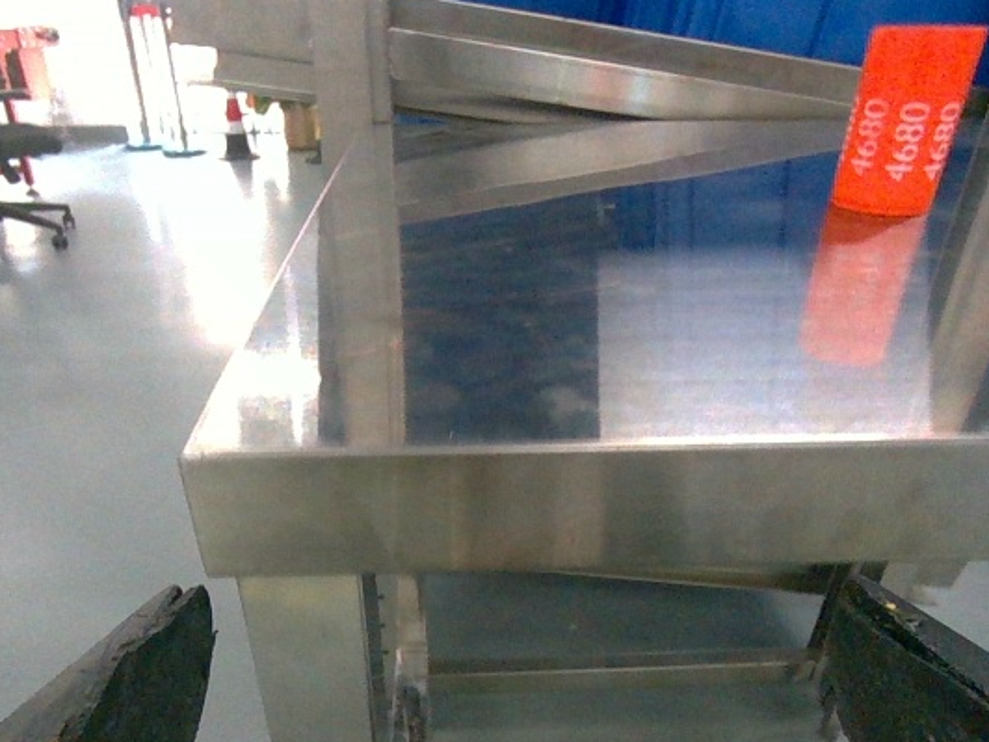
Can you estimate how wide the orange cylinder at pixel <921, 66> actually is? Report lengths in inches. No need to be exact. 2 in wide.
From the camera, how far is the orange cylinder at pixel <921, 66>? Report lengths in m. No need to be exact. About 0.34 m from the camera.
